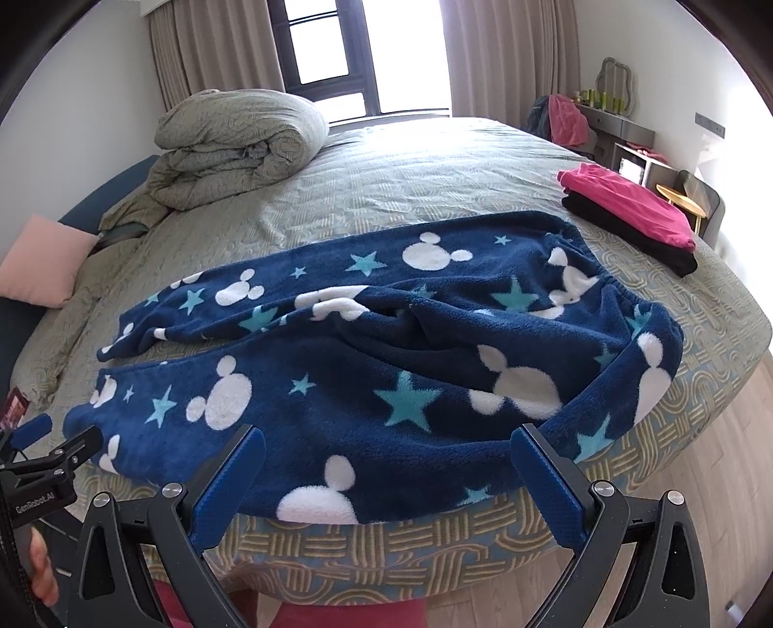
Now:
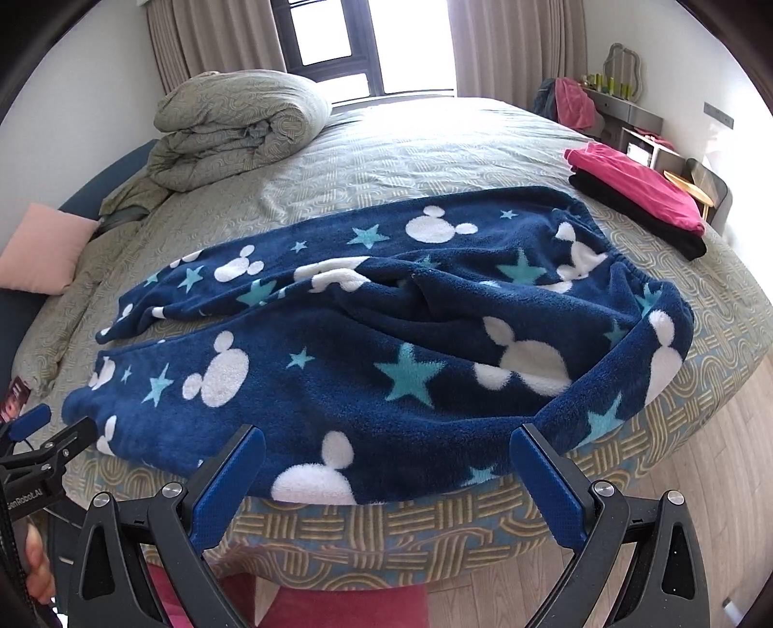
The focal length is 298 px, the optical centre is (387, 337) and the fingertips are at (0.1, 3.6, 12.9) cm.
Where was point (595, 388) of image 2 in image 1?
[584, 411]
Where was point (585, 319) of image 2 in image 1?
[575, 344]
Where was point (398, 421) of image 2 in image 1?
[397, 445]
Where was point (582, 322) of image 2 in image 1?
[573, 347]
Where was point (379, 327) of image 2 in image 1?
[378, 355]
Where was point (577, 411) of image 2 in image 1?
[566, 434]
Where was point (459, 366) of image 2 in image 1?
[455, 393]
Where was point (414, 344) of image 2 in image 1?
[412, 372]
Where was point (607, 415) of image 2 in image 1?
[596, 435]
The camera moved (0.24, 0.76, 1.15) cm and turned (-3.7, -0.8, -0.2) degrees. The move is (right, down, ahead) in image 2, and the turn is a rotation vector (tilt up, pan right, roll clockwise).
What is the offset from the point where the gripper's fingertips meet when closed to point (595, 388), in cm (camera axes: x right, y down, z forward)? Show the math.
Same point in image 1: (584, 411)
Lens distortion: too large to triangulate
Estimated depth ≈ 16.2 cm
Right of the camera ≈ 14.0 cm
Down from the camera ≈ 3.4 cm
Offset = (right, down, depth) - fingertips = (14.0, 3.4, 16.2) - (0.1, 3.6, 12.9) = (13.9, -0.2, 3.3) cm
Between the fingers? no
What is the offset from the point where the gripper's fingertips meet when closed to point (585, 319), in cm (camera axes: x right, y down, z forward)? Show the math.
Same point in image 1: (575, 344)
Lens distortion: too large to triangulate
Estimated depth ≈ 20.4 cm
Right of the camera ≈ 16.2 cm
Down from the camera ≈ -1.5 cm
Offset = (right, down, depth) - fingertips = (16.2, -1.5, 20.4) - (0.1, 3.6, 12.9) = (16.1, -5.1, 7.5) cm
Between the fingers? no
